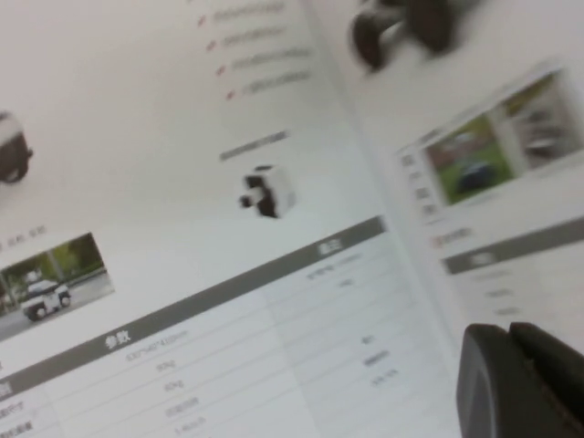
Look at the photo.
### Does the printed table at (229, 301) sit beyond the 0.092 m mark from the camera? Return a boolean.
true

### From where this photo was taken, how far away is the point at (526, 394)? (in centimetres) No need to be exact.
8 cm

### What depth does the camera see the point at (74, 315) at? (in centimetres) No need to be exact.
20 cm

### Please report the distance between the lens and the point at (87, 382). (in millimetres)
200 mm

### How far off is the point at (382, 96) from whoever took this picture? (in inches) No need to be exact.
10 in

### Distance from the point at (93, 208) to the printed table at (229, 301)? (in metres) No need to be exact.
0.06 m

